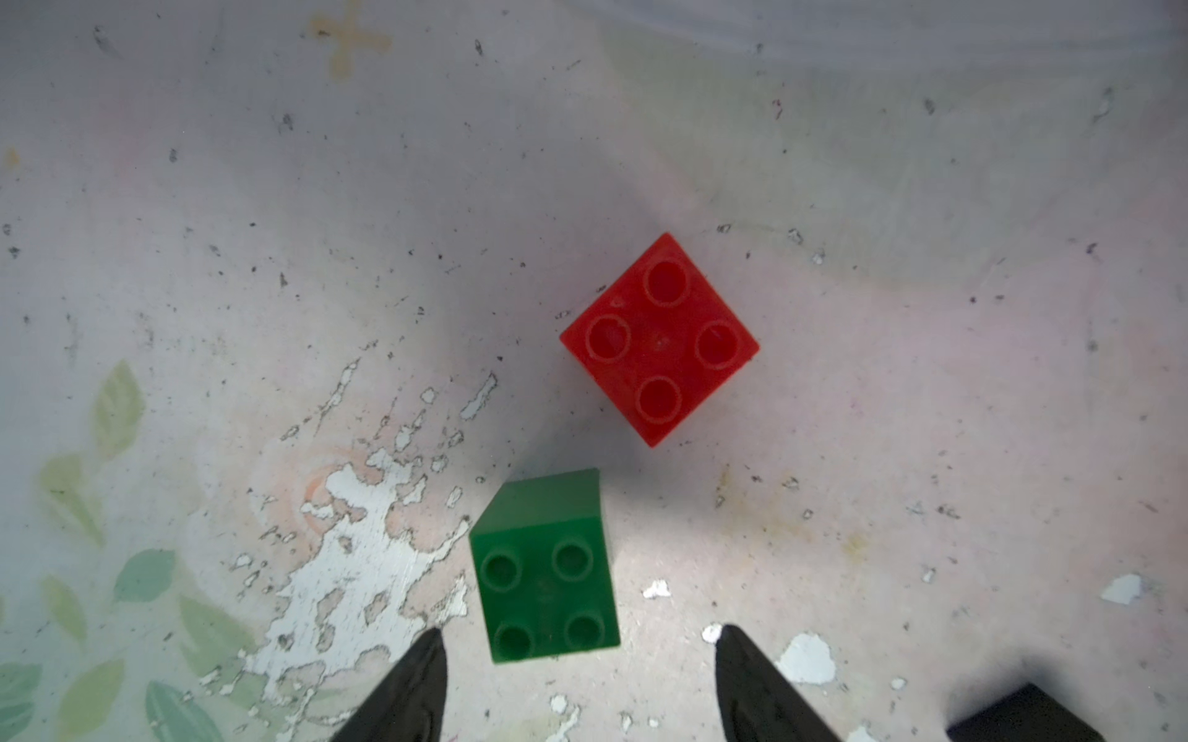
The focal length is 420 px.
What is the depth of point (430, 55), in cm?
12.2
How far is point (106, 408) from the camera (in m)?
0.137
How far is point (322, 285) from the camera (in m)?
0.130
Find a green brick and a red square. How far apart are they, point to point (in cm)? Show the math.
Green brick: at (538, 542), depth ≈ 9.7 cm
Red square: at (658, 341), depth ≈ 9.2 cm
Offset in the image plane ≈ 5.1 cm
Depth offset = 9.7 − 9.2 = 0.5 cm
Distance = √(offset in the image plane² + depth offset²) = √(5.1² + 0.5²) = 5.1 cm
